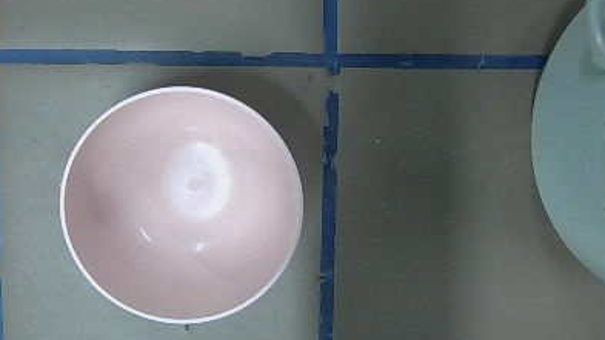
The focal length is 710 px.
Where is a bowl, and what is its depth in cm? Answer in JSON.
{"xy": [182, 194], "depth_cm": 49.7}
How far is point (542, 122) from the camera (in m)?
0.466
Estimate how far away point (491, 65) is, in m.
0.497
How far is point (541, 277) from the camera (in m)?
0.519
